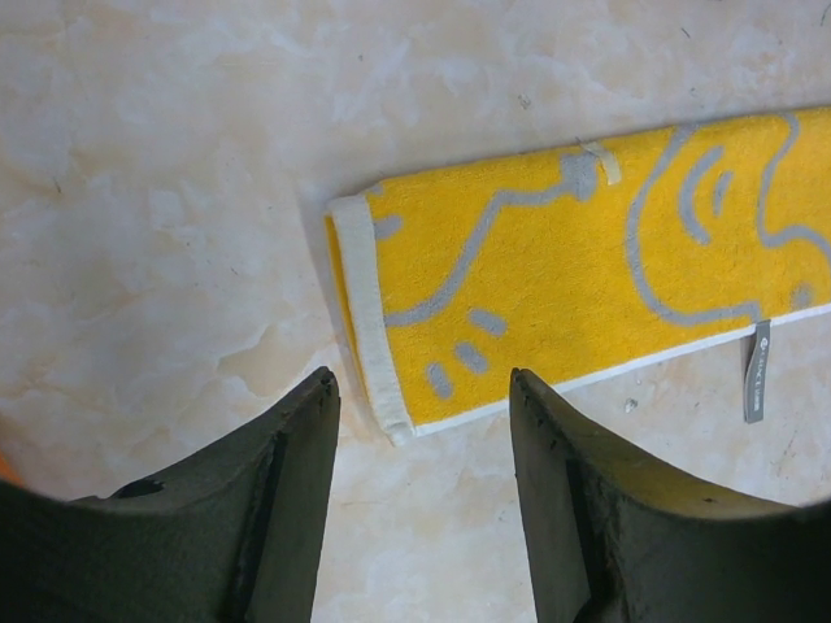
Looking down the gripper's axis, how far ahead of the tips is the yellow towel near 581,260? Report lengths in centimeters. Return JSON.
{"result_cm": 12.3}
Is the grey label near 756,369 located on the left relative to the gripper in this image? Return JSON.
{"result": false}
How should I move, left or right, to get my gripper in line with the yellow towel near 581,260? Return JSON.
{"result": "right"}
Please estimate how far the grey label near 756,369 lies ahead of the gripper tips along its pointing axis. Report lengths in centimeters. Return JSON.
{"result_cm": 11.3}
